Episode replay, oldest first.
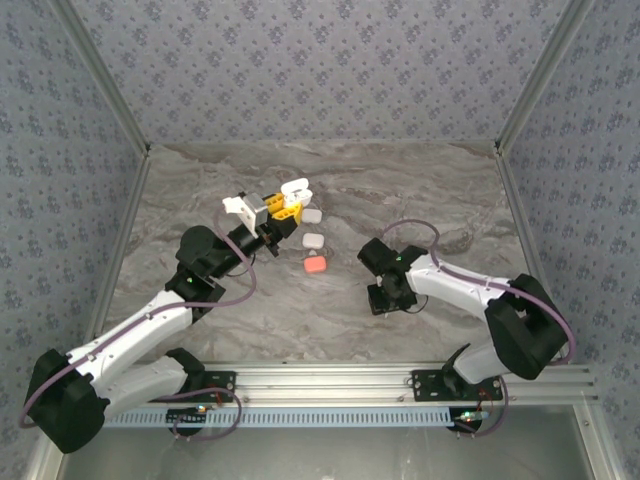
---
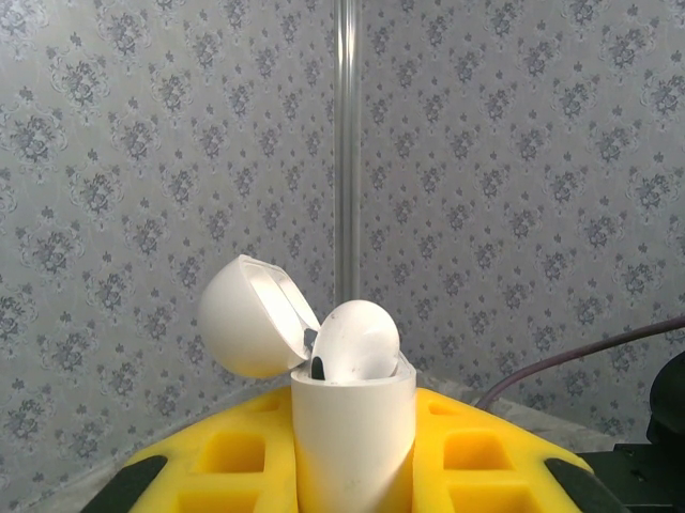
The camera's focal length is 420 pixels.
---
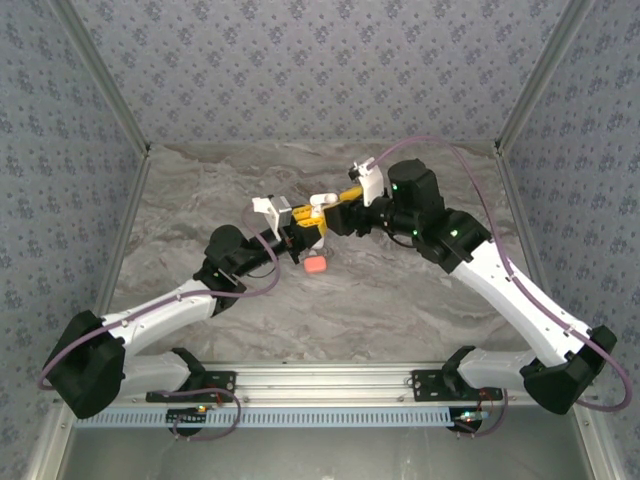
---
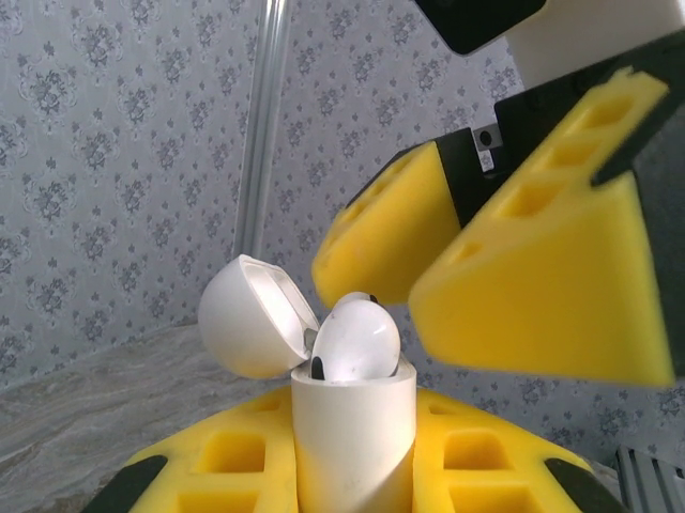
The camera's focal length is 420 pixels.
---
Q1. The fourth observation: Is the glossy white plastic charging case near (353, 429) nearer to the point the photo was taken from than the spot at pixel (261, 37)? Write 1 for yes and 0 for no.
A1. 1

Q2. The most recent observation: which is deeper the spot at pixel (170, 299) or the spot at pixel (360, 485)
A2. the spot at pixel (170, 299)

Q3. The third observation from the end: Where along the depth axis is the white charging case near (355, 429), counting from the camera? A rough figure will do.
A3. roughly 63 millimeters

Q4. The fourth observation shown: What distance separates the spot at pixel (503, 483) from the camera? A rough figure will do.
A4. roughly 61 millimeters

